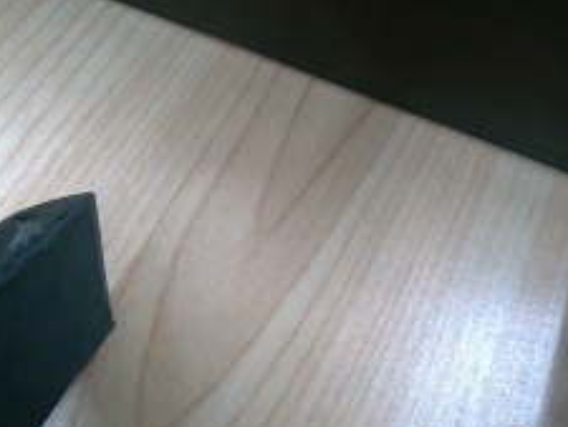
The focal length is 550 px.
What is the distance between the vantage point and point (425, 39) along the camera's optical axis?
9.2 centimetres

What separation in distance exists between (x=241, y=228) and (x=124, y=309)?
25mm

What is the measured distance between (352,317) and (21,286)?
5.2 centimetres

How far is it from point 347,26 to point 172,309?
0.194 feet

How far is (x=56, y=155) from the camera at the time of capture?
0.11m

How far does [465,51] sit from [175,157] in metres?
0.06

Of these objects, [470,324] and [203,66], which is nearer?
[470,324]

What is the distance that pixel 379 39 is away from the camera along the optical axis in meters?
0.10

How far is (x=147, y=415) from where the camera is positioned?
90 millimetres

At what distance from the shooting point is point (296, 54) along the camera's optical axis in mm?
112

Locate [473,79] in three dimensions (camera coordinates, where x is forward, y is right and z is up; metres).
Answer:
(0.094, 0.034, 0.024)

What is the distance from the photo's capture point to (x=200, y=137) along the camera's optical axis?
0.11m

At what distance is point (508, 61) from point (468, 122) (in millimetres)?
19

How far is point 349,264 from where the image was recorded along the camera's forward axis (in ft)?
0.33

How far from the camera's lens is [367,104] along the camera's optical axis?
0.11 meters

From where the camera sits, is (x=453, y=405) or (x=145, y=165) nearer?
(x=453, y=405)

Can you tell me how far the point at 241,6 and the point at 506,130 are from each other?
5.7cm

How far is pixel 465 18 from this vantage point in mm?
84

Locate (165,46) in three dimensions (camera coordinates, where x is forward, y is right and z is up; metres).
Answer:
(0.121, -0.026, 0.037)

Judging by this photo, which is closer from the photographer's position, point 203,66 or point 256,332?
point 256,332

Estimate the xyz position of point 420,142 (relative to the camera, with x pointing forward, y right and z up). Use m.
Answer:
(0.109, 0.028, 0.014)
